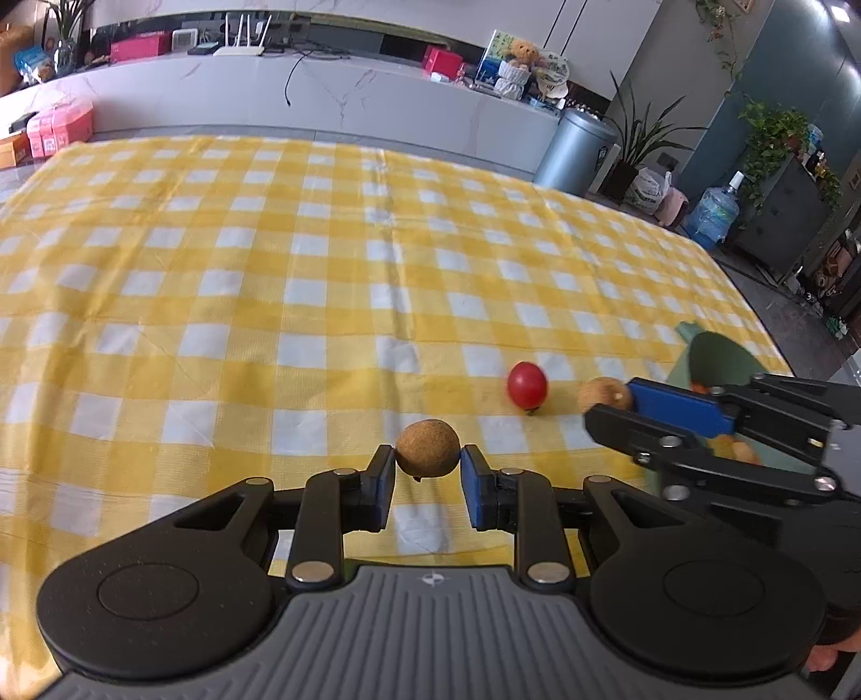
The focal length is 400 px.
The red cherry tomato at (x=528, y=384) stays put; to reach it, must the brown longan at (x=427, y=448) move farther from the camera or closer to it?
farther

Look at the yellow checked cloth at (x=268, y=268): is the green plate at (x=721, y=361) to its left or its right in the photo?
right

Check this for me: is the red cherry tomato at (x=528, y=384) narrower than 0.5 inches? (yes/no)
no

Which horizontal direction does the yellow checked cloth at (x=268, y=268) take toward the red cherry tomato at (x=528, y=384) in this image, right or left?
right

For the brown longan at (x=427, y=448) to reach the location of the yellow checked cloth at (x=268, y=268), what distances along the camera's left/right, up/down and forward/back are needed? Report lengths in inches.
left by 4.8, up by 4.0 and forward by 5.2

Relative to the photo, should the red cherry tomato at (x=528, y=384) be pushed down or up so it arrives at the yellow checked cloth at (x=268, y=268)?
up

